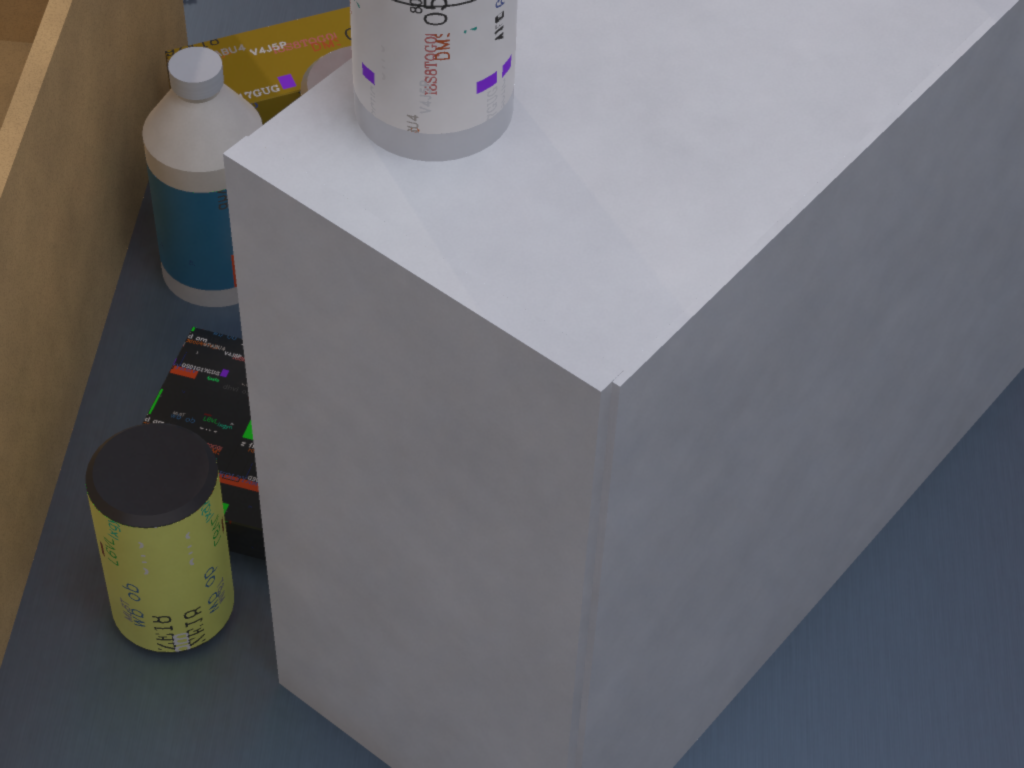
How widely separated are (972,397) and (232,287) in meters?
0.44

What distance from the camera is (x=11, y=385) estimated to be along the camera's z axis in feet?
3.65

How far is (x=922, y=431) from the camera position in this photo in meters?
1.18

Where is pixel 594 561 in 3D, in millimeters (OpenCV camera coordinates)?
(33, 71, 861)

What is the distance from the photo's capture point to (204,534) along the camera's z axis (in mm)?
1088

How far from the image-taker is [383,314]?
33.01 inches

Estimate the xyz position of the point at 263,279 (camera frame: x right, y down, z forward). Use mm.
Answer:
(-102, -43, 885)

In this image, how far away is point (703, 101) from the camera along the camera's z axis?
87.1 cm

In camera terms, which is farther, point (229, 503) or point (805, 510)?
point (229, 503)

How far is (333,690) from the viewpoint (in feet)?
3.61

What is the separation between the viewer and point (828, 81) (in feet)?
2.89

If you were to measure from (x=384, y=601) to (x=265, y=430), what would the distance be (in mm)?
99

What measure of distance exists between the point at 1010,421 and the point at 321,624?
45.3 cm

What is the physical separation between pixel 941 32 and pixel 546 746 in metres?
0.36

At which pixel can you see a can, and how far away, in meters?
(161, 536), 1.068 meters

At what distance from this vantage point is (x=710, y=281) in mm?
808

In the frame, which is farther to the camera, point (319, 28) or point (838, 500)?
point (319, 28)

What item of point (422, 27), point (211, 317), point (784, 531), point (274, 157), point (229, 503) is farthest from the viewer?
point (211, 317)
